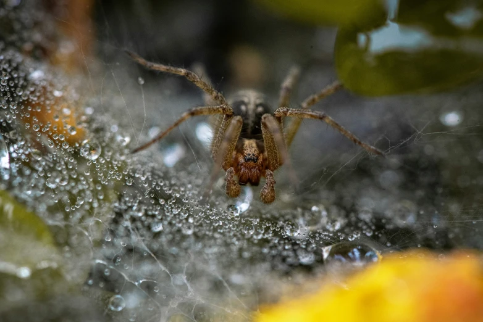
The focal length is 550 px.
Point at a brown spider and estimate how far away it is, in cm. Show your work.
Position in the image: (250, 130)
Edges: (126, 50), (382, 154)
Apparent size = sqrt((382 - 126)^2 + (154 - 50)^2) = 276 px
Physical size: about 2.8 cm
Distance from the camera = focal length * physical size / apparent size = 550 * 2.8 / 276 = 5.6 cm
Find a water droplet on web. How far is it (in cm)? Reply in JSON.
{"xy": [351, 253], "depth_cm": 4.4}
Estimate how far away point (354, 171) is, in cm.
5.7
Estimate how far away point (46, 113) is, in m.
0.05
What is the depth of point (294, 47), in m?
0.07
